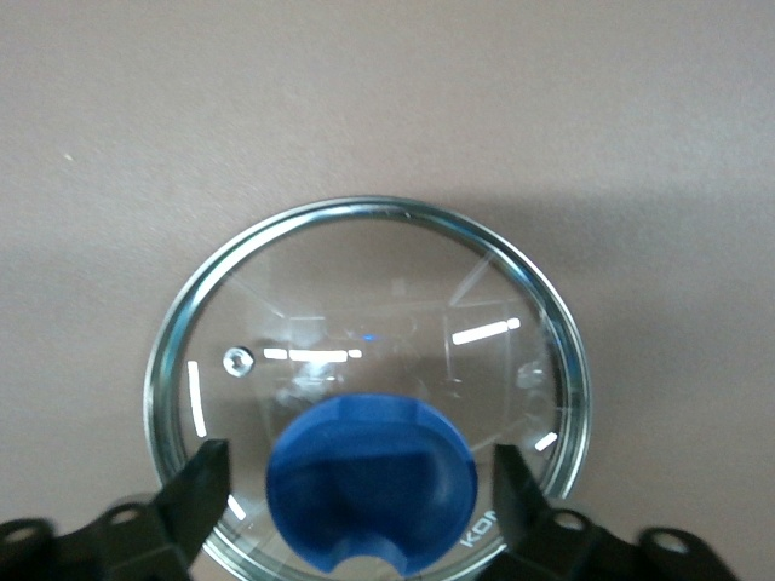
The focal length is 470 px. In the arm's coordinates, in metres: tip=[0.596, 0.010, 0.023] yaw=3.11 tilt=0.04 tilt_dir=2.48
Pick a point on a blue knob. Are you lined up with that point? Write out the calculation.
Blue knob: at (372, 472)
Where the gripper would land: (361, 473)
Gap right in the picture ≈ 0.004 m
Gap up in the picture ≈ 0.016 m
Picture right, in the arm's axes = (cos(yaw), sin(yaw)) = (cos(3.11), sin(3.11)) = (-1.000, 0.032)
Picture up, in the arm's axes = (-sin(yaw), cos(yaw)) = (-0.032, -1.000)
Move = gap right × picture right + gap up × picture up = 0.004 × (-1.000, 0.032) + 0.016 × (-0.032, -1.000) = (-0.005, -0.016) m
New position = tip + move = (0.596, 0.010) + (-0.005, -0.016) = (0.591, -0.006) m
Distance to move = √((-0.005)² + (-0.016)²) = 0.017 m
Lined up (within 0.02 m)? 0.017 < 0.02, so yes
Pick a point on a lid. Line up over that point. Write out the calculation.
Lid: at (354, 295)
Where the gripper would land: (361, 473)
Gap right in the picture ≈ -0.002 m
Gap up in the picture ≈ 0.060 m
Picture right, in the arm's axes = (cos(yaw), sin(yaw)) = (cos(3.11), sin(3.11)) = (-1.000, 0.032)
Picture up, in the arm's axes = (-sin(yaw), cos(yaw)) = (-0.032, -1.000)
Move = gap right × picture right + gap up × picture up = -0.002 × (-1.000, 0.032) + 0.060 × (-0.032, -1.000) = (0.000, -0.060) m
New position = tip + move = (0.596, 0.010) + (0.000, -0.060) = (0.596, -0.050) m
Distance to move = √(0.000² + (-0.060)²) = 0.060 m
Lined up already (within 0.02 m)? 0.060 ≥ 0.02, so no
